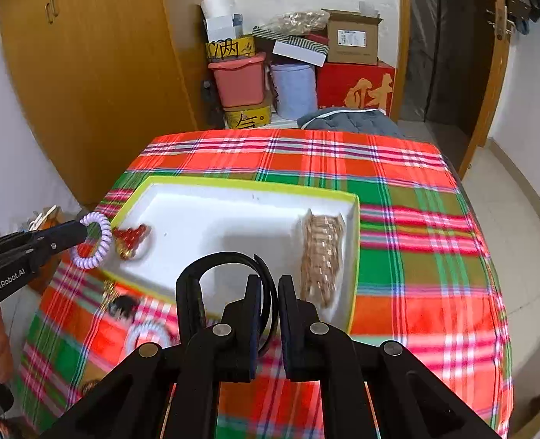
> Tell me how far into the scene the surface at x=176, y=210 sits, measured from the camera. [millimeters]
It's roughly 294 mm from the lens.
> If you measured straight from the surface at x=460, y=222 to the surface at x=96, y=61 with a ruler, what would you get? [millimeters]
That's roughly 995 mm.
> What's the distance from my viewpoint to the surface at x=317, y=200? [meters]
I'd say 0.260 m.
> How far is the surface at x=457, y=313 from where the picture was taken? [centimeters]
16.7 cm.
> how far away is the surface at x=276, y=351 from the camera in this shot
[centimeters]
It's roughly 17.6 cm from the lens.
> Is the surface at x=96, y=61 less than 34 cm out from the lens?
No
